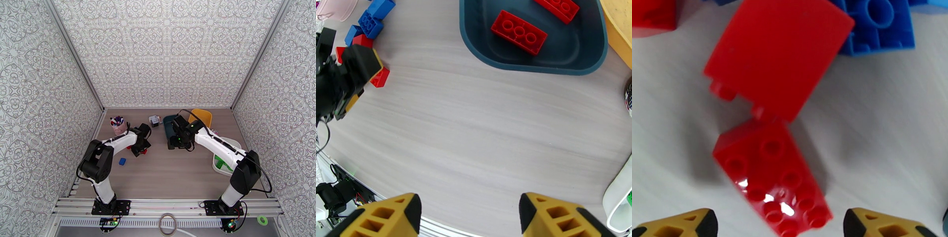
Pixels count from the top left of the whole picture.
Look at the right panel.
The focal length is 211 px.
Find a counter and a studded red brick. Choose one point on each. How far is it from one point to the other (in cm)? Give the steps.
Counter: pixel (892, 139), depth ≈ 10.6 cm
Studded red brick: pixel (772, 184), depth ≈ 8.4 cm
Difference across the image ≈ 7.0 cm
Depth difference = 10.6 - 8.4 = 2.2 cm
Distance = √(difference across the image² + depth difference²) = √(7.0² + 2.2²) = 7.3 cm
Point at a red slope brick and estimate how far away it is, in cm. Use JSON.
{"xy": [777, 45], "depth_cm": 5.5}
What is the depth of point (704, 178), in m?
0.10
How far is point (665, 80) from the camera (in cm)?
8.6
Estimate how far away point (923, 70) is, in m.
0.09
